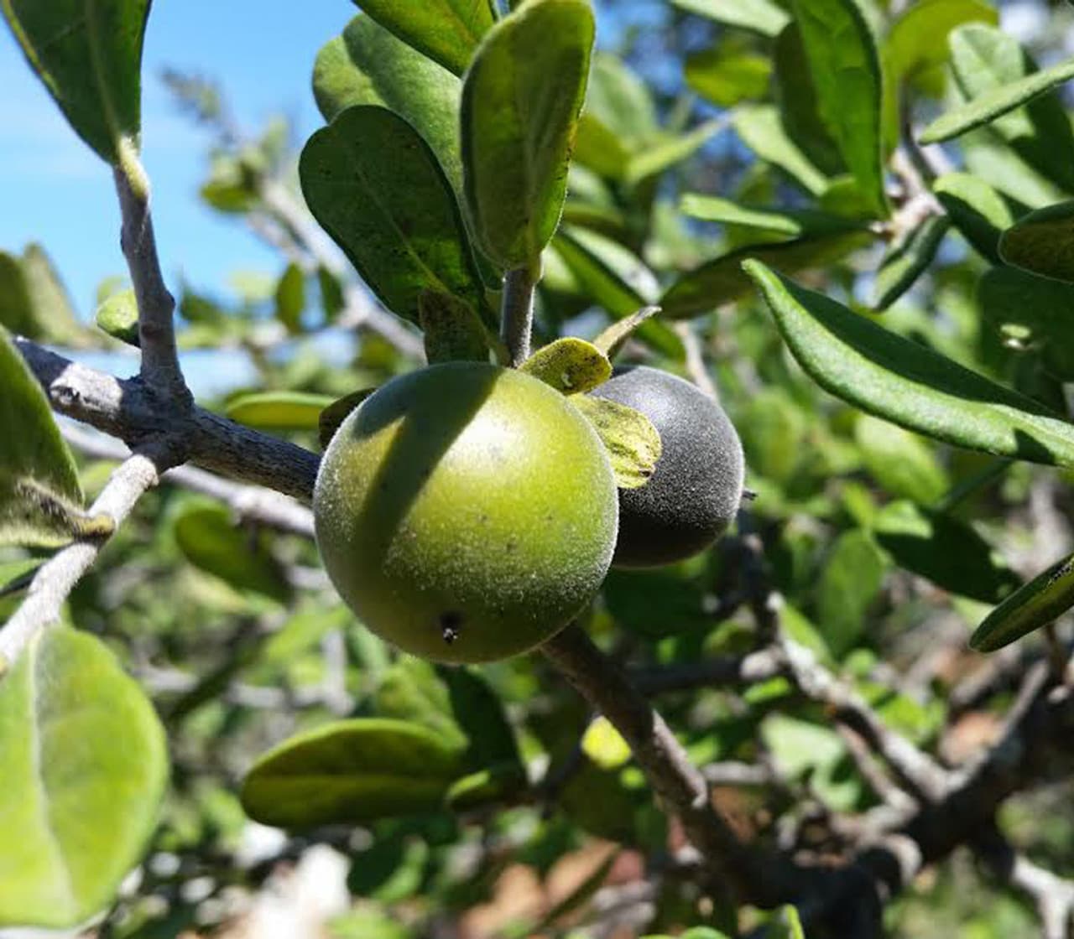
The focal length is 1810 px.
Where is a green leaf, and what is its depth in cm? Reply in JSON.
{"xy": [350, 774], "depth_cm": 15.6}
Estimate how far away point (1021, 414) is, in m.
0.120
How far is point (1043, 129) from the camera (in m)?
0.146
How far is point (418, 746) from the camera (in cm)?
15.7
